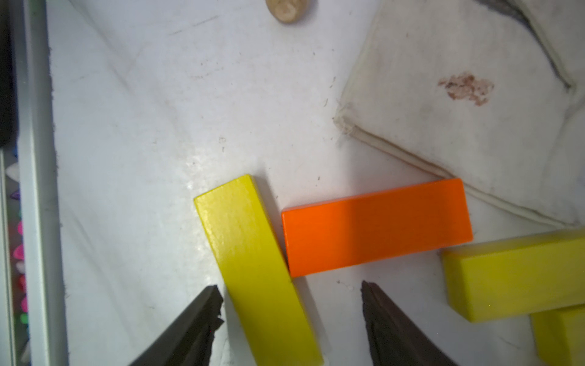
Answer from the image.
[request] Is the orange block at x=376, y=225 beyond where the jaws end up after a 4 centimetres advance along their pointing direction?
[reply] No.
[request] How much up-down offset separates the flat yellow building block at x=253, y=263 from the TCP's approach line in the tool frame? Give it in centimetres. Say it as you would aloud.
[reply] Up by one centimetre.
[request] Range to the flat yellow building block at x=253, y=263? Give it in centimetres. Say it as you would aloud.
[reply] Ten centimetres.
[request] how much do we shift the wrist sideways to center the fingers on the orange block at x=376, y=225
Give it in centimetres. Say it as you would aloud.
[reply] Right by four centimetres.
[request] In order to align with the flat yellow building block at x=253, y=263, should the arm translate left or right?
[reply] Left.
